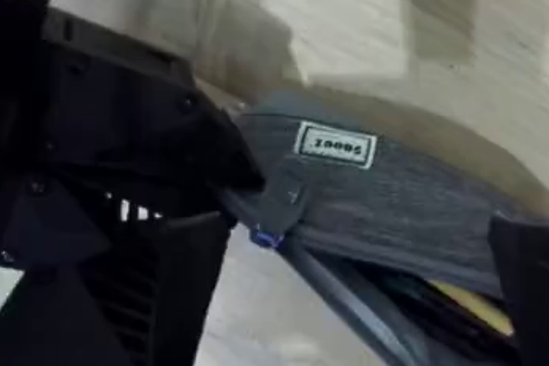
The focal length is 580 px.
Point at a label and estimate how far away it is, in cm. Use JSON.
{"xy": [339, 144], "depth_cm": 27.0}
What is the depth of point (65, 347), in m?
0.117
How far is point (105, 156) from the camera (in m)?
0.198
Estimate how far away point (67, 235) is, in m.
0.202
